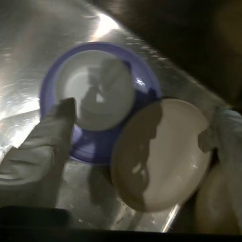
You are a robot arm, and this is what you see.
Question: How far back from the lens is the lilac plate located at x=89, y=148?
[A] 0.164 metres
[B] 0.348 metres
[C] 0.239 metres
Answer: B

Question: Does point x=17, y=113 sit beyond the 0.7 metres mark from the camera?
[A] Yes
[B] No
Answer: B

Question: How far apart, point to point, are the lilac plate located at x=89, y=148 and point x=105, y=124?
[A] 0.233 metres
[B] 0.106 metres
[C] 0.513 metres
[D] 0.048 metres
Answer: D

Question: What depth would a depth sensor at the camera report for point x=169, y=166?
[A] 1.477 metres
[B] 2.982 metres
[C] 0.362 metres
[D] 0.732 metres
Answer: C

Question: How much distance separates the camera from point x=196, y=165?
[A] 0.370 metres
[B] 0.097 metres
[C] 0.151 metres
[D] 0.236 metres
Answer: A

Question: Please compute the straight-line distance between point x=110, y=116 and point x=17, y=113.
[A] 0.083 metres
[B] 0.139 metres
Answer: B

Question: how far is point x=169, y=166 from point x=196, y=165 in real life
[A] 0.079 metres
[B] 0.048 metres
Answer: B

